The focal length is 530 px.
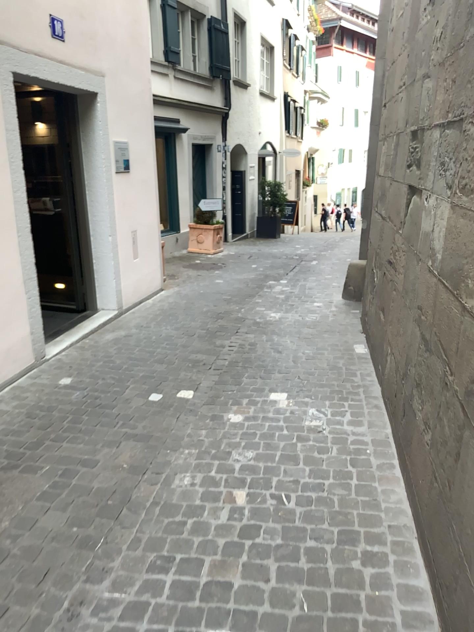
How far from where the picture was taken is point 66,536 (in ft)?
7.23

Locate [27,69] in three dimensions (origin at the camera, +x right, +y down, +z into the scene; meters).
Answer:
(-1.46, -1.68, 3.68)

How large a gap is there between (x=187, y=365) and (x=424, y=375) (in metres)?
2.25

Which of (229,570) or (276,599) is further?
(229,570)

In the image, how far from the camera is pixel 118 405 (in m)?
3.41

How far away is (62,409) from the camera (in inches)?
130

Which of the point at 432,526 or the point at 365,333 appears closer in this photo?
the point at 432,526

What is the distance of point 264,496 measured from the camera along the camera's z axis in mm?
2434

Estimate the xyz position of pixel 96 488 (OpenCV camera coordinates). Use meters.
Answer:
(-0.67, 0.86, 2.53)

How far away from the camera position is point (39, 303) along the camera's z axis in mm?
4859

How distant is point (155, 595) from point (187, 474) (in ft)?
2.56

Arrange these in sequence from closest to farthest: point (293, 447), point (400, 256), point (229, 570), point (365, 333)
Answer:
point (229, 570)
point (293, 447)
point (400, 256)
point (365, 333)

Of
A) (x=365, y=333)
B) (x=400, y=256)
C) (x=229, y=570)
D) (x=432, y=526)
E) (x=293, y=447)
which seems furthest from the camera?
(x=365, y=333)

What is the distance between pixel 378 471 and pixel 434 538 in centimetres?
81

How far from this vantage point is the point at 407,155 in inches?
128

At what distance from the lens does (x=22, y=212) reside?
368 cm

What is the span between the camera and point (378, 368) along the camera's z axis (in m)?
3.81

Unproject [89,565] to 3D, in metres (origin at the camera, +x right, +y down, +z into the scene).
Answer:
(-0.57, 1.00, 2.05)

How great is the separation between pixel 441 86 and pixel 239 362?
2.50m

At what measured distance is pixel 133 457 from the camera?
2811 mm

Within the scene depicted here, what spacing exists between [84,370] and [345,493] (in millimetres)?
2267

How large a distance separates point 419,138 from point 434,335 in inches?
50.8
